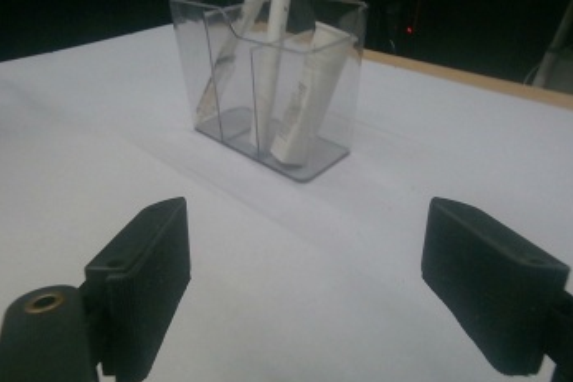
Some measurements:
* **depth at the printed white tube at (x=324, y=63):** 20.0 cm
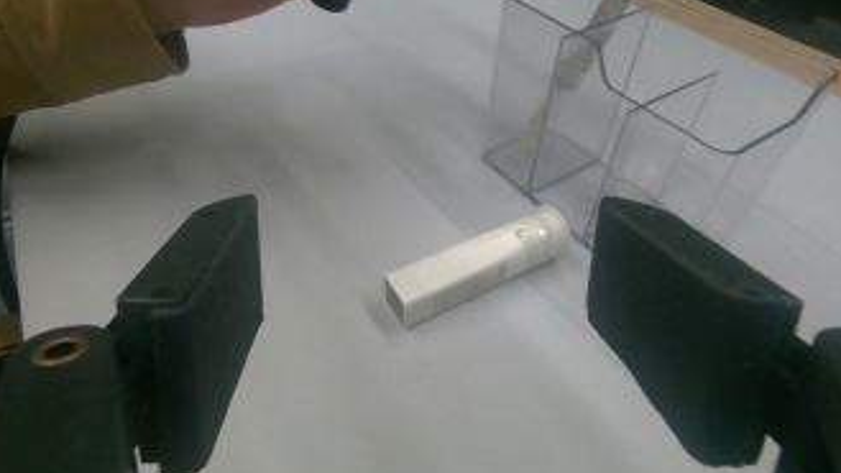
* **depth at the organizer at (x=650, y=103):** 23.4 cm
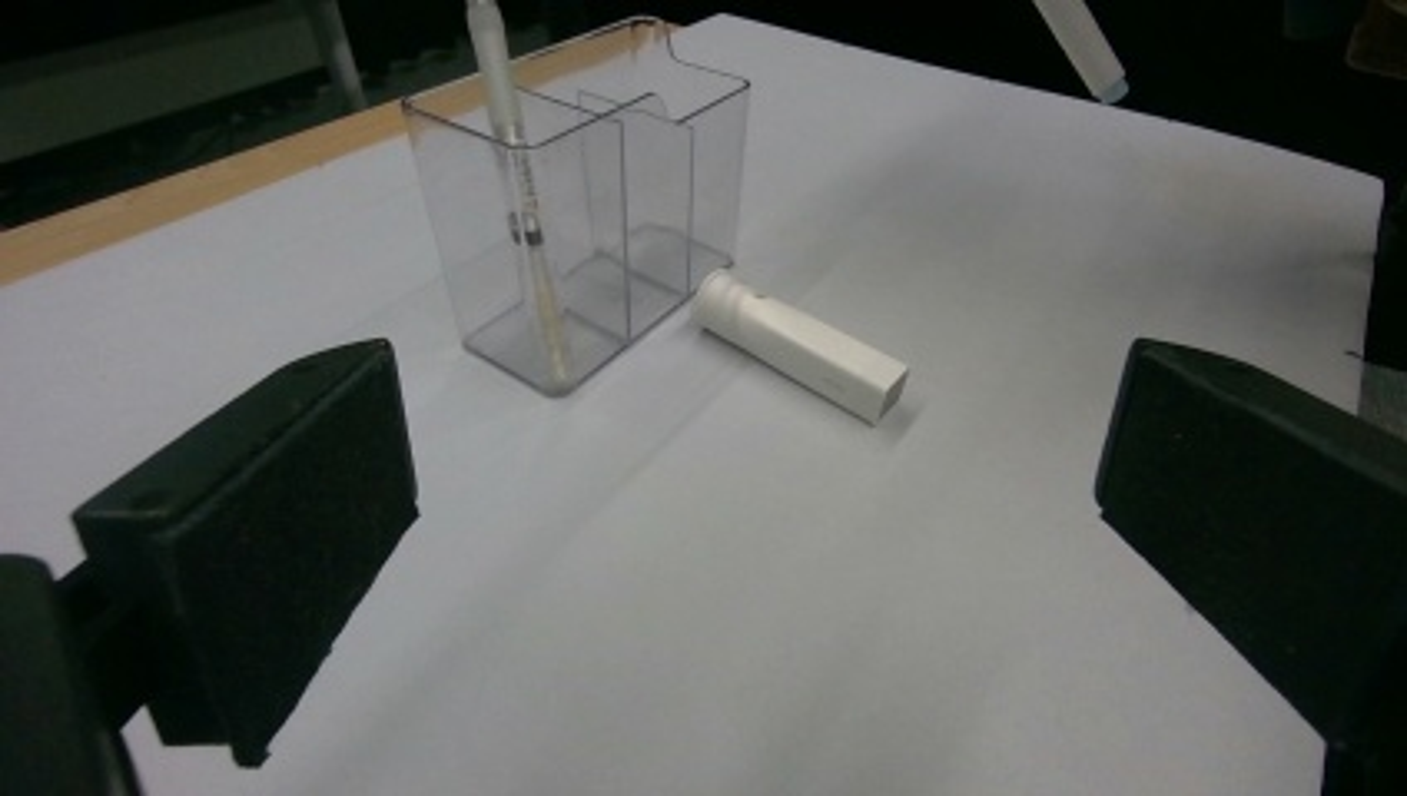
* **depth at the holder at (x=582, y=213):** 24.1 cm
